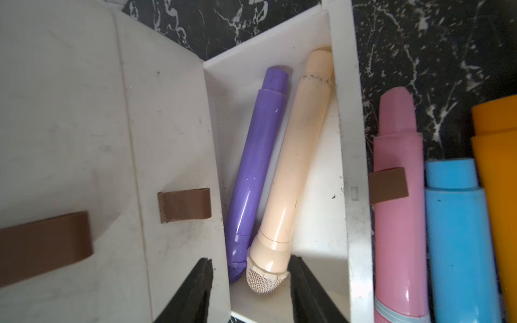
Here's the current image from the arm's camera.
1. left or right to line up w/ the beige microphone located at (270, 249)?
Right
2. where's the purple microphone located at (271, 99) from the tool tip, lateral vertical and depth
Use inches.
Right: 0.8 in, up: 2.4 in, forward: 5.3 in
3. Ignoring left-right and up-down, how far ahead of the fingers along the approach axis is the beige microphone located at (270, 249)? Use inches.
Approx. 2.6 in
